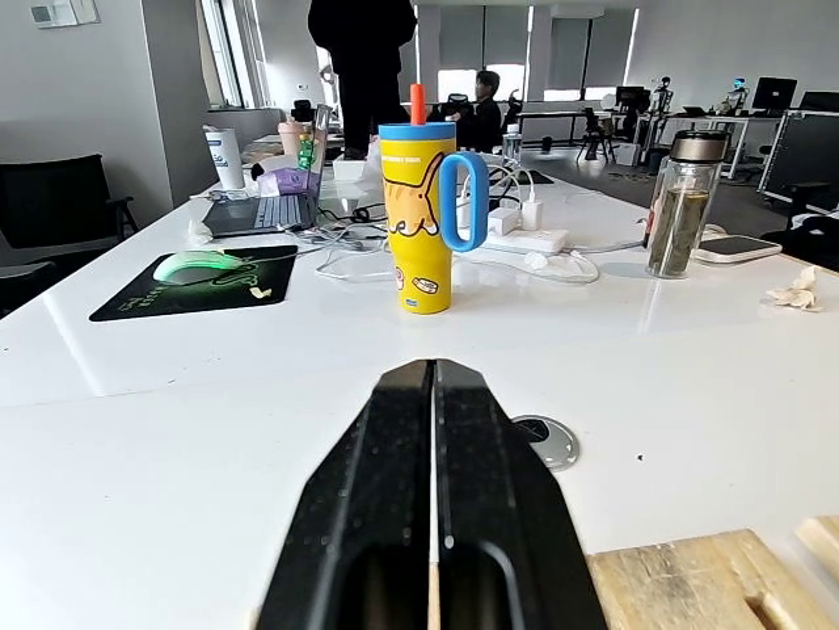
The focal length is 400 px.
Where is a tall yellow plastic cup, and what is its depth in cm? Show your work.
Pixel: (421, 158)
Opposite edges: (431, 124), (445, 308)
Apparent size = sqrt((445 - 431)**2 + (308 - 124)**2) = 185 px
Physical size ~ 20.5 cm
Depth = focal length * physical size / apparent size = 400 * 20.5 / 185 = 44.3 cm
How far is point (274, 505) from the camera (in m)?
0.259
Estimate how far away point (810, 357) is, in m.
0.387
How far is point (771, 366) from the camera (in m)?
0.376
